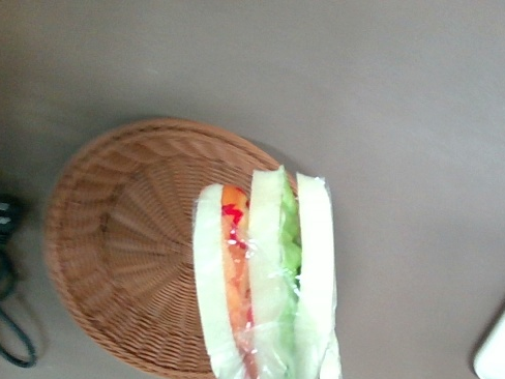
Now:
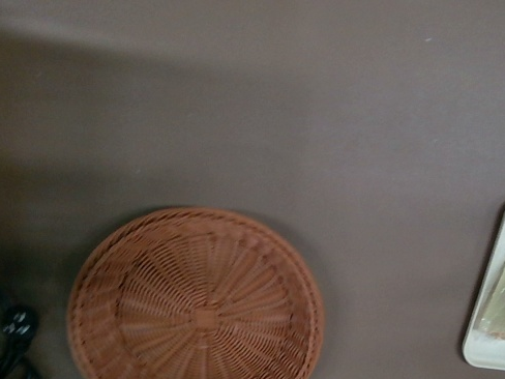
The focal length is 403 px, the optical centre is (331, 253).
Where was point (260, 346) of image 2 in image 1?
hidden
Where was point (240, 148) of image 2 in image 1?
[273, 68]
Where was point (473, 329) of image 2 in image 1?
[492, 342]
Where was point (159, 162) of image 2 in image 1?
[178, 64]
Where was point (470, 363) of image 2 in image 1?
[479, 377]
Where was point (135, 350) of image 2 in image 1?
[115, 271]
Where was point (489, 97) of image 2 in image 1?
out of view
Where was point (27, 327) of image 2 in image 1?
[8, 219]
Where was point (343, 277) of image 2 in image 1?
[358, 245]
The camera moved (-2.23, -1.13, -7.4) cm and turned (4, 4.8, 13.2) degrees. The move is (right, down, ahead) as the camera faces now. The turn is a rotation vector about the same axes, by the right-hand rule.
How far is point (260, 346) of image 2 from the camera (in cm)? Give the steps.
Same point in image 1: hidden, so can't triangulate
Depth by eye ≈ 54.3 cm
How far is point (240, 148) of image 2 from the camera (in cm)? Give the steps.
Same point in image 1: (273, 68)
Lens distortion: small
With the camera's turn undone = (273, 68) rotated by (-4, -4.8, -13.2) degrees = (203, 119)
Disparity in x = 203 − 240 = -37 px
Pixels from centre = 203 − 331 = -128 px
Depth = (focal length × move right − pixels from centre × move ahead) / disparity = (403 × (-2.23) − (-128) × (-7.4)) / (-37) = (-898.69 − 947.2) / (-37) = -1845.89 / (-37) = 49.9 cm
